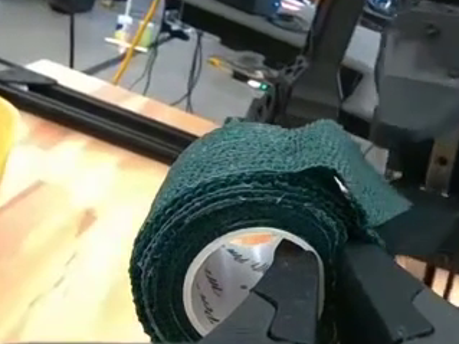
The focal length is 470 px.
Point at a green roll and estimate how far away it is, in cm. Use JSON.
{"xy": [275, 180], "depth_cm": 9.7}
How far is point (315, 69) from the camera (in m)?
0.530
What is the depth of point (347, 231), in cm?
9.8
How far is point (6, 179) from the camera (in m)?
0.470
